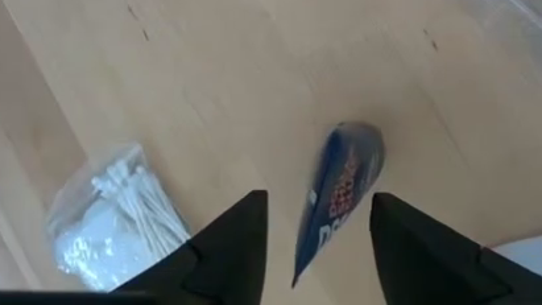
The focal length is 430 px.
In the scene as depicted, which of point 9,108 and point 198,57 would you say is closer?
point 198,57

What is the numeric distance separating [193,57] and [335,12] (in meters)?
0.079

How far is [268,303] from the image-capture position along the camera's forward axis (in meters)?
0.239

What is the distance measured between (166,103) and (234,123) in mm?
41

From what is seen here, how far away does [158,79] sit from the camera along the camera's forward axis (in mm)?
237

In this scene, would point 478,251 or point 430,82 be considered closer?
point 478,251

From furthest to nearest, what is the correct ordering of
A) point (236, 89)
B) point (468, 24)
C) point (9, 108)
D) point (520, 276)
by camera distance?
point (9, 108) → point (236, 89) → point (468, 24) → point (520, 276)

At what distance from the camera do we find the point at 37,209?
0.279 meters

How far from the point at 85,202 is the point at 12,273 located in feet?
0.321

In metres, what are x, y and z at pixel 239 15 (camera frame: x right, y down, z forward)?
(-0.016, -0.071, 0.217)

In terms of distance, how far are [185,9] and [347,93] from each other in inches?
3.83

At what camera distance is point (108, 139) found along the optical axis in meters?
0.253

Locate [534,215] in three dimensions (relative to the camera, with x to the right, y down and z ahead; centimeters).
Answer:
(12.0, 2.9, 19.2)

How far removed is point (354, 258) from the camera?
220 millimetres

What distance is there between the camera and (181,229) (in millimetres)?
233

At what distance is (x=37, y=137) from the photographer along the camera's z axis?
26.9 centimetres

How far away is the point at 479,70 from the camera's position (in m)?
0.188
